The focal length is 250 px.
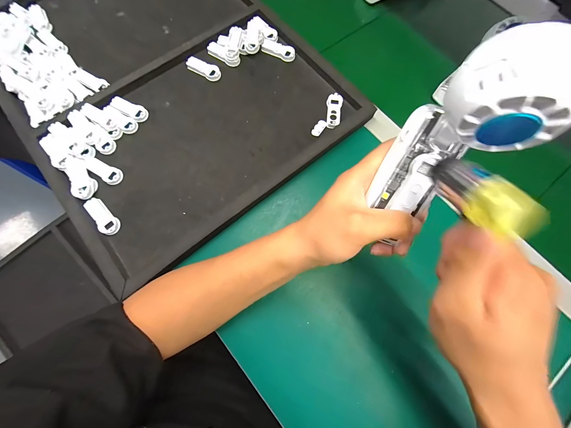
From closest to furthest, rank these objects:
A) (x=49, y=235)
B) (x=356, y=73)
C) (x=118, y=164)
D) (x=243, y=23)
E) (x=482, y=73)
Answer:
1. (x=482, y=73)
2. (x=118, y=164)
3. (x=243, y=23)
4. (x=356, y=73)
5. (x=49, y=235)

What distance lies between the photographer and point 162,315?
0.248 m

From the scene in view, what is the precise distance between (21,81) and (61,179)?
0.180 m

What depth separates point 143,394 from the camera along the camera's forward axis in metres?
0.230

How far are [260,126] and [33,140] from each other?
31.1cm

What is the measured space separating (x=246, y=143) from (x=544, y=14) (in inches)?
23.55

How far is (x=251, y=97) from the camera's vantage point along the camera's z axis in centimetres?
38.2

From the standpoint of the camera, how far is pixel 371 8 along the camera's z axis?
18.07 inches

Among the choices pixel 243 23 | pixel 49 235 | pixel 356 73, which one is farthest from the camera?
pixel 49 235

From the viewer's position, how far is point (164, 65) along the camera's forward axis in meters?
0.383

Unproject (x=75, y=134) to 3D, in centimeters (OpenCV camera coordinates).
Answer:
(-29.4, -11.1, 34.3)

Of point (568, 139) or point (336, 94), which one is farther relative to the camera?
point (568, 139)

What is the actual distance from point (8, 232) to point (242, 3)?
1326 mm

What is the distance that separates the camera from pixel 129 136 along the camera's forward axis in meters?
0.361

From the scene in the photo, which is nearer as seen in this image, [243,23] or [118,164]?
[118,164]

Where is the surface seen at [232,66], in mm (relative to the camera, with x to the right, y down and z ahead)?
(-86, -238, 396)

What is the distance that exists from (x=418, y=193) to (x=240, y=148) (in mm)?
251

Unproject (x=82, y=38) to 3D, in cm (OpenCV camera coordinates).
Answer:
(-32.3, -28.1, 39.1)

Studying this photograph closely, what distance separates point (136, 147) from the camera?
14.11 inches

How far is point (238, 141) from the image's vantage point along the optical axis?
36.2 cm

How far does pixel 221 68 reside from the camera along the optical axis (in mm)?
391

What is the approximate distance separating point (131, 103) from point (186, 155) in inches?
4.58

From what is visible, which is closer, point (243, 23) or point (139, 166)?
point (139, 166)
